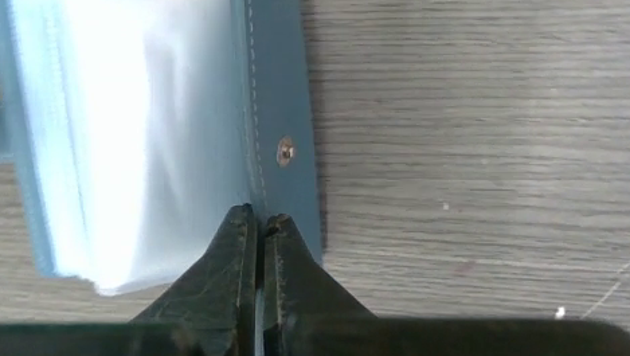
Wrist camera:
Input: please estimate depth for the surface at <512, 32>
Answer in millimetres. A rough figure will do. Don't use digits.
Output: One hundred seventy-five millimetres
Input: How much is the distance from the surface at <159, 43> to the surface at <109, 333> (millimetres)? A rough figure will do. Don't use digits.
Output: One hundred thirty-seven millimetres
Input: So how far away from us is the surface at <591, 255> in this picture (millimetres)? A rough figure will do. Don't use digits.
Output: One hundred ninety-three millimetres
